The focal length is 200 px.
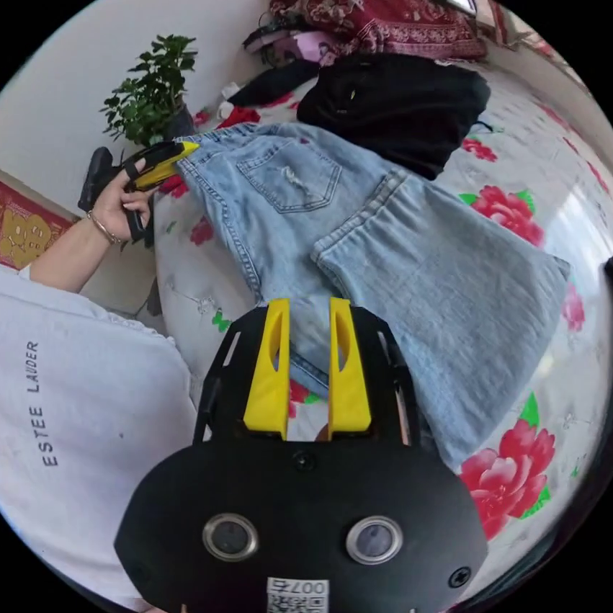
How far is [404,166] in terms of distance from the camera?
0.225 meters

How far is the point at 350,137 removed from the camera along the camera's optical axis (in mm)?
247

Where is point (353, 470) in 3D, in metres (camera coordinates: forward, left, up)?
(0.042, -0.013, -0.042)

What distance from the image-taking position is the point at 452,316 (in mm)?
172

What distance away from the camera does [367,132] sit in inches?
9.20

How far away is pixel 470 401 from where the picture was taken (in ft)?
0.483

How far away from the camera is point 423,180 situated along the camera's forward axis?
0.208 meters

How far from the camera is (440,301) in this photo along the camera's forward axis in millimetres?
179

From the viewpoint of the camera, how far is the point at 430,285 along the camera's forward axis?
0.183 m

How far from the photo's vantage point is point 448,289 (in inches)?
7.03

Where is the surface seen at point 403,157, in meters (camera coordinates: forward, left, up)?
(0.222, -0.139, 0.209)

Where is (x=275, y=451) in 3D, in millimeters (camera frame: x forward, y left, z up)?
(46, 8, -39)
